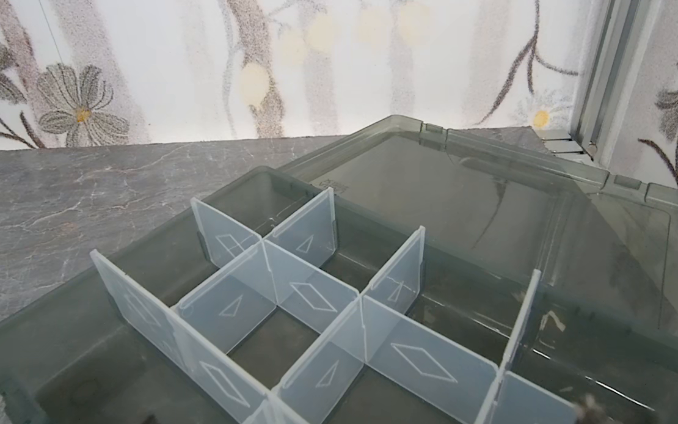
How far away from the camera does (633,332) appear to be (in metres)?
0.20

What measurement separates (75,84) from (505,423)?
531 mm

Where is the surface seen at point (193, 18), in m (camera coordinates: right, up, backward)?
(-0.154, 0.194, -0.449)

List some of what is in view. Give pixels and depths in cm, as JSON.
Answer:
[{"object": "organizer box", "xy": [19, 357], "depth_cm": 22.9}]

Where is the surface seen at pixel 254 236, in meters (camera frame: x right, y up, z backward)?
(-0.049, -0.013, -0.251)

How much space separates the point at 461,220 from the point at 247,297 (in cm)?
18.4

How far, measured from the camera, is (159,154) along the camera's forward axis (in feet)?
1.53

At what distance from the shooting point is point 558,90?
476 millimetres

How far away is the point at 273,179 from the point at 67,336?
0.16 m

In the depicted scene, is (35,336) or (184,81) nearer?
(35,336)

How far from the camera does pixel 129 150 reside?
47.7 centimetres

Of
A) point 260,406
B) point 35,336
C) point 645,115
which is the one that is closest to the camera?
point 260,406

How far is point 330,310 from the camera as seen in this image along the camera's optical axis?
0.760ft

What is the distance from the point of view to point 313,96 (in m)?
0.49

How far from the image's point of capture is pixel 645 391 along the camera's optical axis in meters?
0.20

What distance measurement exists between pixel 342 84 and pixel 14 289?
1.140 feet

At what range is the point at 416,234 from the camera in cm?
23.9

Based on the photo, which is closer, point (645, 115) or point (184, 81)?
point (645, 115)
